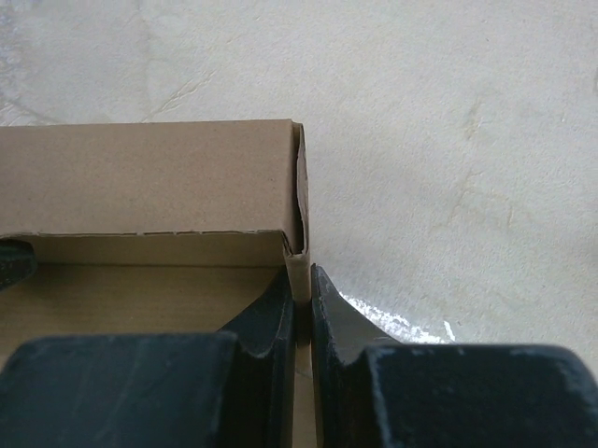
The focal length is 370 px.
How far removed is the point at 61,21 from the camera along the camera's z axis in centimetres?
23.9

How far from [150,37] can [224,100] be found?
0.229ft

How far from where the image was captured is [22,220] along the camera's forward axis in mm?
91

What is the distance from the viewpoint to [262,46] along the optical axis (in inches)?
8.91

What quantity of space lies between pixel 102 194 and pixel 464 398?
96 millimetres

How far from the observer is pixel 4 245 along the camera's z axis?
0.328 feet

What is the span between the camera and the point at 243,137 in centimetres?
10.8

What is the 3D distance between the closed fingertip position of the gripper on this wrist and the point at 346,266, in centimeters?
4.5

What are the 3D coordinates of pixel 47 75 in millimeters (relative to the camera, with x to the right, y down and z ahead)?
(-163, -97, 228)

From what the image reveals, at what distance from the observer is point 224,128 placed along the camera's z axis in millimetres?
111

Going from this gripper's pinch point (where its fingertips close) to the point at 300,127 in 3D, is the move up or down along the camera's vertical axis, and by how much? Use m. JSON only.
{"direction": "up", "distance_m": 0.050}

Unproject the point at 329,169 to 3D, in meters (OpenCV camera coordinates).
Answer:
(0.013, -0.033, 0.203)

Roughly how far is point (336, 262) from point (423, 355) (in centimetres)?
15.6

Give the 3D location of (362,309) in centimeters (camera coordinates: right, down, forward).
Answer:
(2.8, 4.0, 18.3)

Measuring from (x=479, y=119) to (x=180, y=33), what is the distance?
0.19m

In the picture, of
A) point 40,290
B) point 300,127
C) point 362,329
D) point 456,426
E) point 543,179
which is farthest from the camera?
point 543,179

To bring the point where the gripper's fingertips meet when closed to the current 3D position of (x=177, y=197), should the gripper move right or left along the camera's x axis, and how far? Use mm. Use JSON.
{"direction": "left", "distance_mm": 31}

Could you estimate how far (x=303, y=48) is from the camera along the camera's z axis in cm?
22.5

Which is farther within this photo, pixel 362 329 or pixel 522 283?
pixel 522 283

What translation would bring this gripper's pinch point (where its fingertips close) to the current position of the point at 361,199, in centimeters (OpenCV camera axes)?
(3.1, -3.4, 4.8)

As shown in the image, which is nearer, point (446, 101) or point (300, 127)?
point (300, 127)

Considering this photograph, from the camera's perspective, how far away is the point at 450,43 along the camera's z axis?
221 mm

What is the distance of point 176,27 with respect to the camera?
0.765 feet

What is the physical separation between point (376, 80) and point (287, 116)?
0.187 feet

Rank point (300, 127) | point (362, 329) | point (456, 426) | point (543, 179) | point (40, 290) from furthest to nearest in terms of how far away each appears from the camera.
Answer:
point (543, 179)
point (40, 290)
point (300, 127)
point (362, 329)
point (456, 426)

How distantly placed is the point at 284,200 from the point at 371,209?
0.365ft
